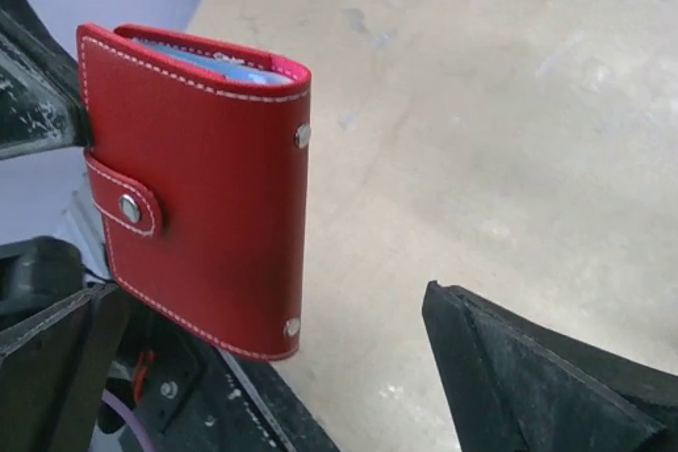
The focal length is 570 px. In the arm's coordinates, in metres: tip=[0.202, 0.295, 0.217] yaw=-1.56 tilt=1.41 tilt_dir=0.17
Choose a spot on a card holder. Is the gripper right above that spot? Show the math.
Card holder: at (197, 104)
Going straight down, the gripper lands at: (578, 376)
Gap right in the picture ≈ -0.001 m
Gap up in the picture ≈ 0.041 m
Picture right, in the arm's axes = (cos(yaw), sin(yaw)) = (cos(-1.56), sin(-1.56)) = (0.011, -1.000)
Picture up, in the arm's axes = (-sin(yaw), cos(yaw)) = (1.000, 0.011)
Move = gap right × picture right + gap up × picture up = -0.001 × (0.011, -1.000) + 0.041 × (1.000, 0.011) = (0.041, 0.001) m
Goal = tip + move = (0.202, 0.295) + (0.041, 0.001) = (0.243, 0.296) m
Length of the move = √(0.041² + 0.001²) = 0.041 m
Lined up (within 0.02 m)? 0.041 ≥ 0.02, so no
